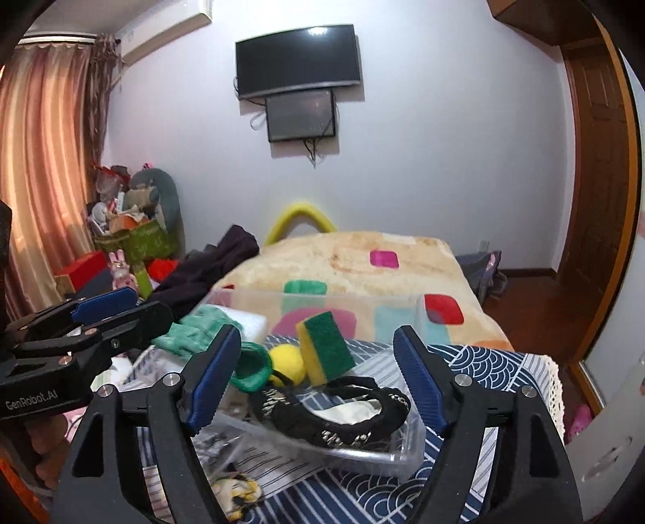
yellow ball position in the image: (287, 363)
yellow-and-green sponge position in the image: (325, 347)
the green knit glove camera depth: 20cm
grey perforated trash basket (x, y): grey perforated trash basket not visible
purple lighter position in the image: no purple lighter in this image
